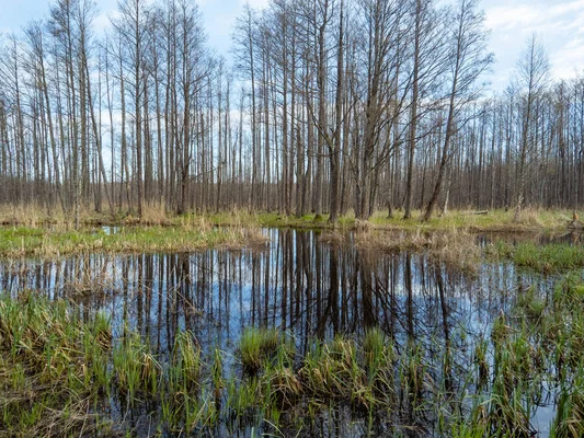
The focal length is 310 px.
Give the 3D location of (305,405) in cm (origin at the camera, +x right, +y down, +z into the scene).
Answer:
(10, 151, 251)

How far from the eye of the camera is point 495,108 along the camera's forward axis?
3472cm

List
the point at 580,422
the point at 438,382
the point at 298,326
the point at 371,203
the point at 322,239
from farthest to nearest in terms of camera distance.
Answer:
1. the point at 371,203
2. the point at 322,239
3. the point at 298,326
4. the point at 438,382
5. the point at 580,422

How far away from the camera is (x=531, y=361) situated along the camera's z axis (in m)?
2.99

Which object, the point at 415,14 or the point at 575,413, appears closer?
the point at 575,413

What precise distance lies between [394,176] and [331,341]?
30.5 m

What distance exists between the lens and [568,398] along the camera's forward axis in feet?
6.79

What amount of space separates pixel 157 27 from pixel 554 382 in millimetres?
22640

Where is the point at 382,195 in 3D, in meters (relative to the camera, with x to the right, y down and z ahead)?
(9.14, -2.35, 31.48)

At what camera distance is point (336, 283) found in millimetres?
6438

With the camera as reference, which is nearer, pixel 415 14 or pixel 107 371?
pixel 107 371

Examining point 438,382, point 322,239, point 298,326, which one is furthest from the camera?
point 322,239

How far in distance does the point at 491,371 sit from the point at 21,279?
25.7 feet

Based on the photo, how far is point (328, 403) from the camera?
2.55 meters

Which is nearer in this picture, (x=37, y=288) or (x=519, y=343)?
(x=519, y=343)

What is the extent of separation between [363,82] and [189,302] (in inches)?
527

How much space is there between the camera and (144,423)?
2234 mm

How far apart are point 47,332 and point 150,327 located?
1.06m

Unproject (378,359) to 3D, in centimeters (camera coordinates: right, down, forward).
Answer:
(79, 129, 286)

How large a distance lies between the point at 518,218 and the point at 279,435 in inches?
743

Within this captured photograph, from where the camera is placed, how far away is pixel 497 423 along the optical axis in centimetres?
217

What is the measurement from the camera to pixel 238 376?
9.50 feet

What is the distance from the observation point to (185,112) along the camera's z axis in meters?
18.5
